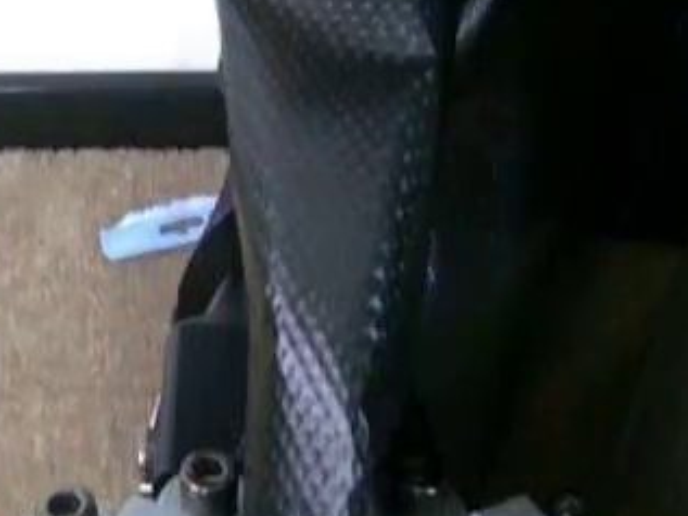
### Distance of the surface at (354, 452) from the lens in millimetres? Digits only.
90

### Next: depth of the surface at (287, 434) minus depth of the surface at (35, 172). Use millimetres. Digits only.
-358

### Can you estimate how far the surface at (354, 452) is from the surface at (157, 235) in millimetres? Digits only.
389

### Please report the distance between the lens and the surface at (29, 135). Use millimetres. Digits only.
447

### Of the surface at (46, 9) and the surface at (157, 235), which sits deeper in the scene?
surface at (157, 235)

